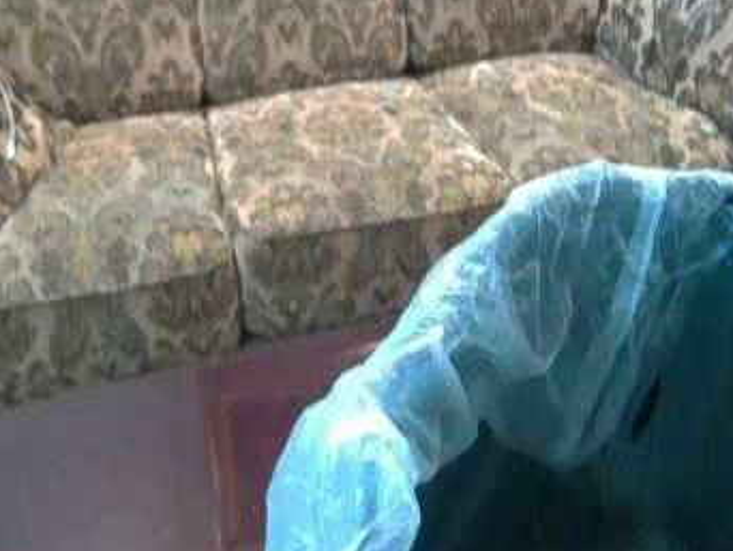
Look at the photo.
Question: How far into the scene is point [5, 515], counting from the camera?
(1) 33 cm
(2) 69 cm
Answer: 2

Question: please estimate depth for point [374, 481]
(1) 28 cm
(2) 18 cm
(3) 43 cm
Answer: 2

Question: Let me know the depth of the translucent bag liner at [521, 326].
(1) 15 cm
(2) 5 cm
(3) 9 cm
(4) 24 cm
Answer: 4

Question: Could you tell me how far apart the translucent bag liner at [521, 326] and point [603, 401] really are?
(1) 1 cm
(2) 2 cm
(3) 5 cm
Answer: 3

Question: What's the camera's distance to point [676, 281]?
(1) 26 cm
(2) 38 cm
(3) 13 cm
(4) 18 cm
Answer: 1

